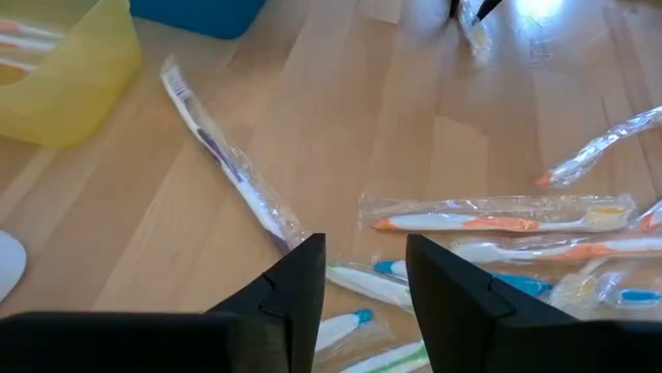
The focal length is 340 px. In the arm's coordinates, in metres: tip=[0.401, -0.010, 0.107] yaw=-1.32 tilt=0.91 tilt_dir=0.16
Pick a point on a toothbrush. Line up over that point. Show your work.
Toothbrush: at (336, 326)
Where the gripper would land: (331, 314)
Error right in the image: about 0.002 m
Error up in the image: about -0.007 m
Image right, in the arm's axes = (cos(yaw), sin(yaw)) = (cos(-1.32), sin(-1.32)) = (0.248, -0.969)
Image up, in the arm's axes = (-sin(yaw), cos(yaw)) = (0.969, 0.248)
Move = error right * image right + error up * image up = 0.002 * (0.248, -0.969) + (-0.007) * (0.969, 0.248) = (-0.006, -0.004) m
New position = tip + move = (0.401, -0.010) + (-0.006, -0.004) = (0.395, -0.014) m
Distance to move = sqrt((-0.006)^2 + (-0.004)^2) = 0.007 m
Already lined up (within 0.02 m)? 0.007 < 0.02, so yes
